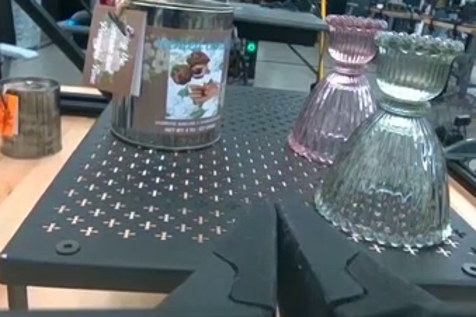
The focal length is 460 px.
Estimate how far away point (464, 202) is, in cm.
59.3
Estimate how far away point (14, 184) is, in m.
0.511
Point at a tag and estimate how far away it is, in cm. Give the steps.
Location: (2, 119)
Edges: (2, 100), (2, 135)
Size in the image = 135 - 100 = 35 px
True size ≈ 4.4 cm
Depth = focal length * true size / size in the image = 460 * 4.4 / 35 = 57.8 cm
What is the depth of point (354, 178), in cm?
22.0
